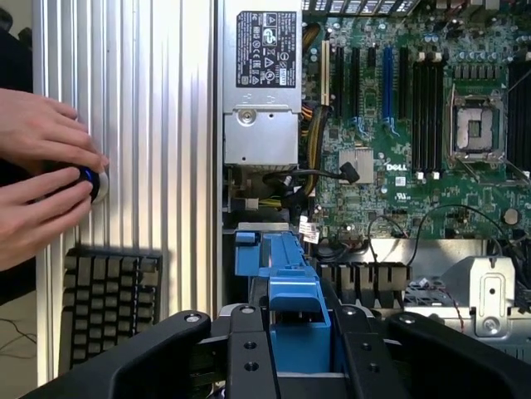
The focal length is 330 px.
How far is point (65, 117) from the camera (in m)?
0.41
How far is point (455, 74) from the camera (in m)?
0.42
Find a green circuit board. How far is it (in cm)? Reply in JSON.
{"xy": [397, 194], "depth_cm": 42.7}
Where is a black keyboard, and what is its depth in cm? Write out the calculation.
Position in the image: (111, 290)
Edge pixels: (62, 311), (158, 316)
Size in pixels = √((158 - 62)² + (316 - 311)²) = 96 px
Real size ≈ 12.2 cm
Distance from the camera = focal length × real size / size in pixels = 330 × 12.2 / 96 = 41.9 cm
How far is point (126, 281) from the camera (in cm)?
41.4
